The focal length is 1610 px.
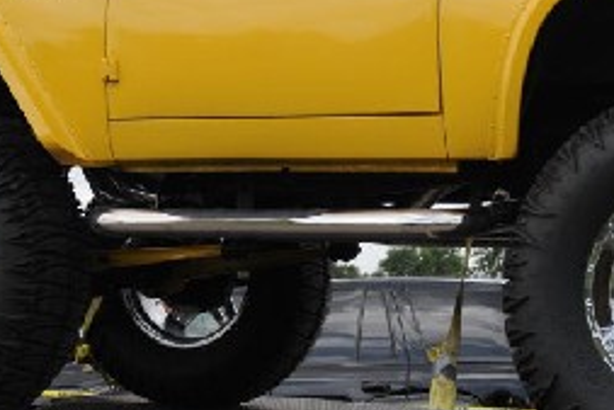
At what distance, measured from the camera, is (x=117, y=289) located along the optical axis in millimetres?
5833

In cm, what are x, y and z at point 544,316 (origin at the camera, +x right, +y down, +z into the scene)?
(55, 26, 372)

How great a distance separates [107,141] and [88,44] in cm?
28

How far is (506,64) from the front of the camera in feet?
12.8

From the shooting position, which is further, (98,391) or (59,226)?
(98,391)

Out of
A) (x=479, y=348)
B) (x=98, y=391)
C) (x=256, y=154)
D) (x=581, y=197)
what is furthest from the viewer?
(x=479, y=348)

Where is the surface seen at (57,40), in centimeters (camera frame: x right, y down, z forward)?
(-70, -47, 459)

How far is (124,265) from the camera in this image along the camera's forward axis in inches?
200

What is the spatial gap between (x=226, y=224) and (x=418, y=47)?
2.52 ft

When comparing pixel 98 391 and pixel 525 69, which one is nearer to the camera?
pixel 525 69

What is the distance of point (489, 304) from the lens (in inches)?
392

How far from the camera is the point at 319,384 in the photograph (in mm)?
9649

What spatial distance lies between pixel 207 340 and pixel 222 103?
1.80 meters

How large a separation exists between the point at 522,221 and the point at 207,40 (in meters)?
1.07

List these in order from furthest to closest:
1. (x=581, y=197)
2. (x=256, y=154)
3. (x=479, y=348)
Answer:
(x=479, y=348) → (x=256, y=154) → (x=581, y=197)

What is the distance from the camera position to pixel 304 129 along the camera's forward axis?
425cm

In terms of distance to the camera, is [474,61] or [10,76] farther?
[10,76]

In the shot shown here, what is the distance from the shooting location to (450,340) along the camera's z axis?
3.89m

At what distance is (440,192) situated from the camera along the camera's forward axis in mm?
4391

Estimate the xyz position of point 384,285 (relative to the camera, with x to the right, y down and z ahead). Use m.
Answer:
(0.49, 0.50, 10.19)

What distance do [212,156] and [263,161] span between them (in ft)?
0.48

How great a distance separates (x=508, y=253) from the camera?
151 inches

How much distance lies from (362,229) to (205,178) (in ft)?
2.73
